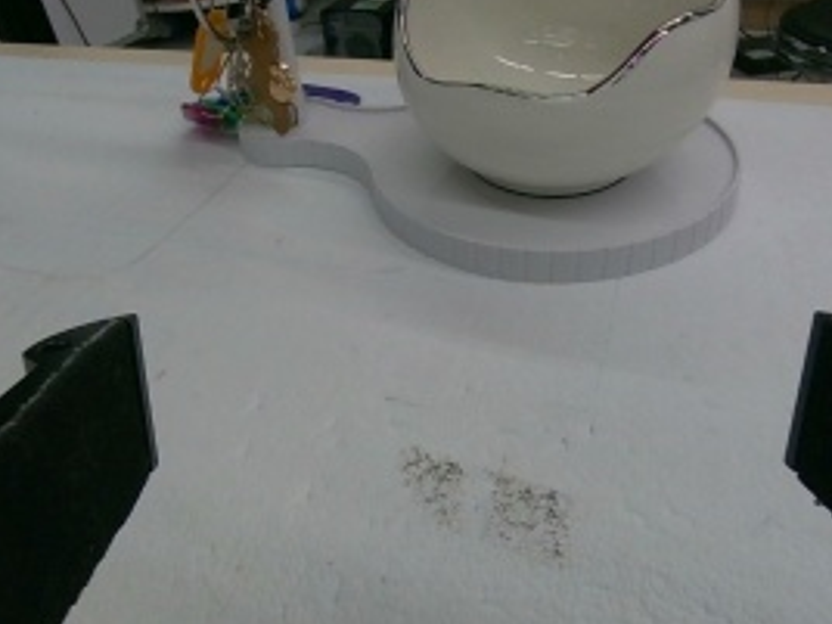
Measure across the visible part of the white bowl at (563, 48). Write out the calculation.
Real span: about 12.2 cm
Edges: (398, 68), (728, 68)
Span in pixels = 728 - 398 = 330 px
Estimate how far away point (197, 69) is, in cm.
36.1
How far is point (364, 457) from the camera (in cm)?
20.7
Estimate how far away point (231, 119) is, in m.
0.380
